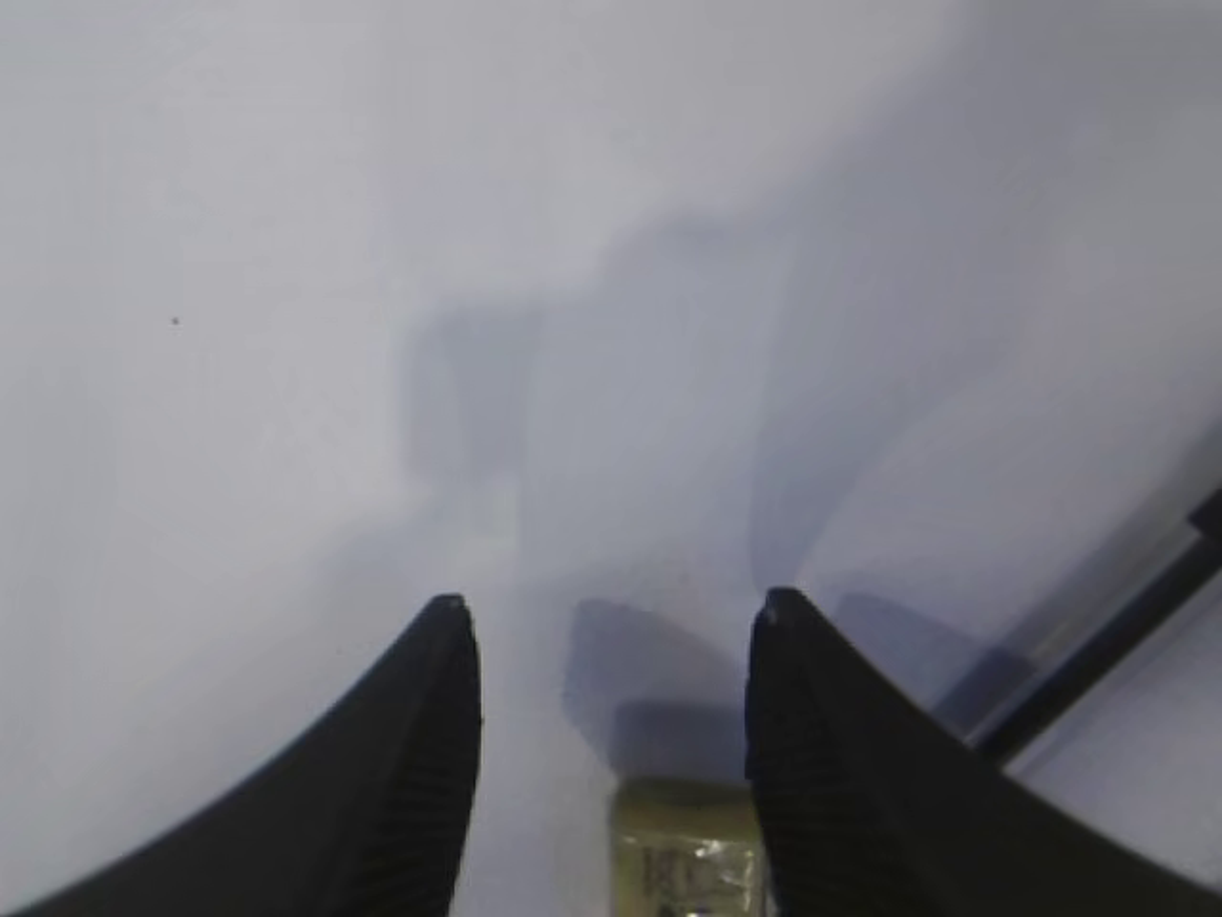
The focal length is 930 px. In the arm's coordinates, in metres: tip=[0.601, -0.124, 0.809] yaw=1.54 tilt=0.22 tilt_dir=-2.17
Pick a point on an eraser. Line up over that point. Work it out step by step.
Eraser: pixel (690, 860)
Going straight down, the gripper lands at: (626, 558)
Error right in the picture: about 0.012 m
Error up in the picture: about -0.039 m
Picture right, in the arm's axes = (cos(yaw), sin(yaw)) = (cos(1.54), sin(1.54)) = (0.031, 1.000)
Picture up, in the arm's axes = (-sin(yaw), cos(yaw)) = (-1.000, 0.031)
Move = error right * picture right + error up * picture up = 0.012 * (0.031, 1.000) + (-0.039) * (-1.000, 0.031) = (0.039, 0.011) m
New position = tip + move = (0.601, -0.124) + (0.039, 0.011) = (0.640, -0.113) m
Length of the move = sqrt(0.039^2 + 0.011^2) = 0.041 m
Lined up to begin with (within 0.02 m)? 0.041 >= 0.02, so no
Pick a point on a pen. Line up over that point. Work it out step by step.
Pen: pixel (1127, 621)
Going straight down, the gripper lands at: (626, 558)
Error right in the picture: about 0.068 m
Error up in the picture: about -0.003 m
Picture right, in the arm's axes = (cos(yaw), sin(yaw)) = (cos(1.54), sin(1.54)) = (0.031, 1.000)
Picture up, in the arm's axes = (-sin(yaw), cos(yaw)) = (-1.000, 0.031)
Move = error right * picture right + error up * picture up = 0.068 * (0.031, 1.000) + (-0.003) * (-1.000, 0.031) = (0.005, 0.068) m
New position = tip + move = (0.601, -0.124) + (0.005, 0.068) = (0.606, -0.056) m
Length of the move = sqrt(0.005^2 + 0.068^2) = 0.068 m
Lined up to begin with (within 0.02 m)? 0.068 >= 0.02, so no
